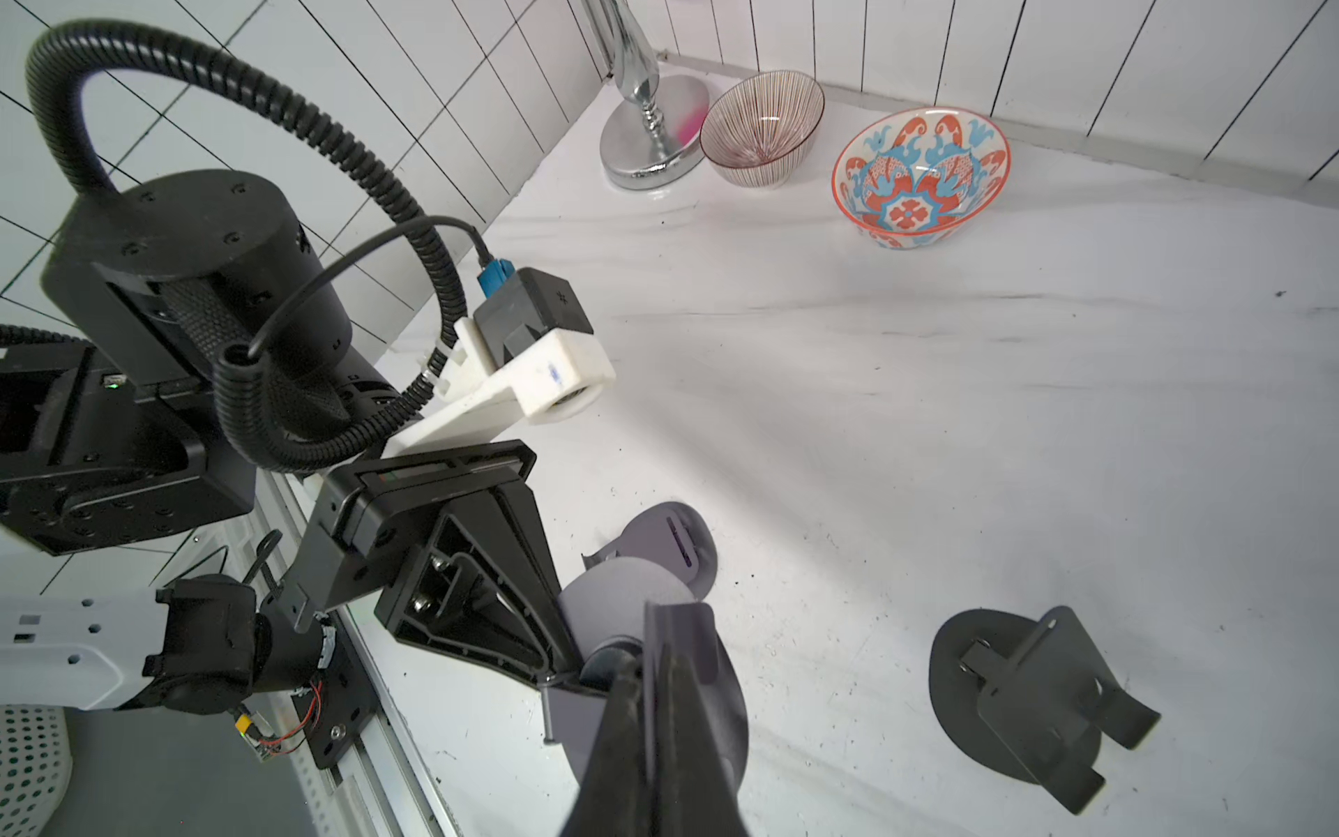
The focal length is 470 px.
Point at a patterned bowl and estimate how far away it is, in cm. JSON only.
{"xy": [923, 169], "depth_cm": 41.0}
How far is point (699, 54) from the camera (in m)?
0.63
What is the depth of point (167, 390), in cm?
18.6
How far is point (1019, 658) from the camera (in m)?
0.20
